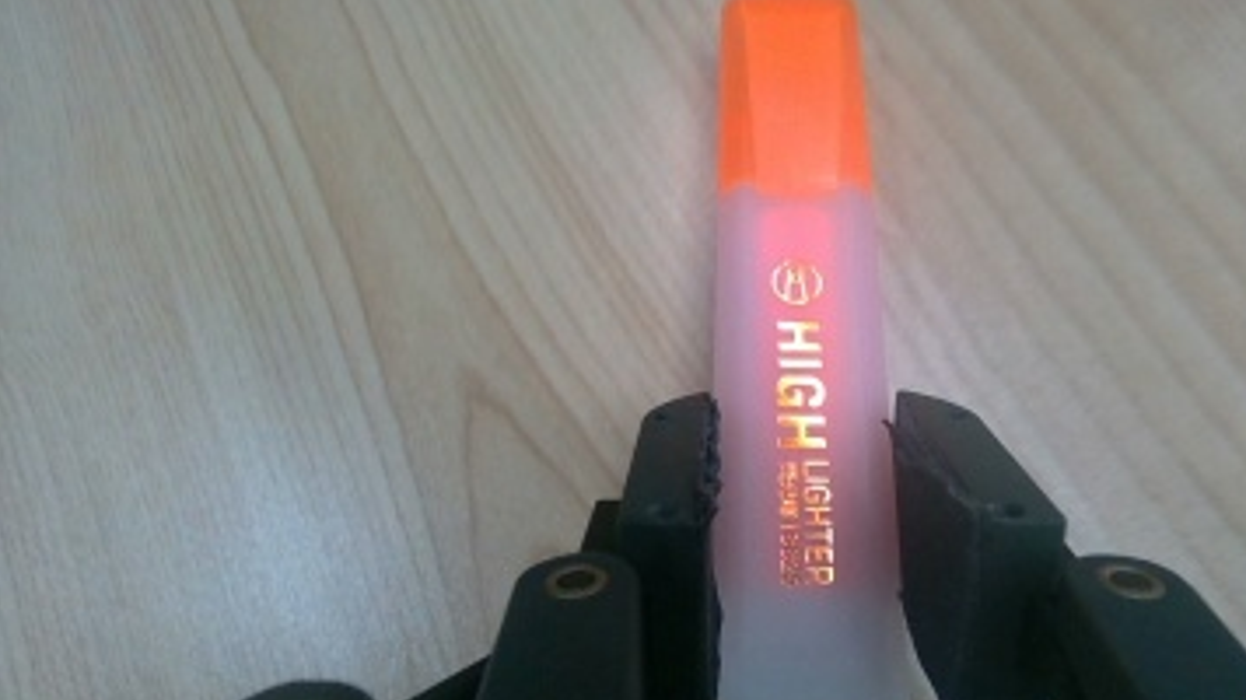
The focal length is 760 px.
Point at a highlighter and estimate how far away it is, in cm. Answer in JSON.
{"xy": [813, 691], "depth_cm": 7.9}
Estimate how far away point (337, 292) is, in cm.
12.9
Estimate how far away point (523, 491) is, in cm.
11.8
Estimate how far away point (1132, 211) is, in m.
0.130
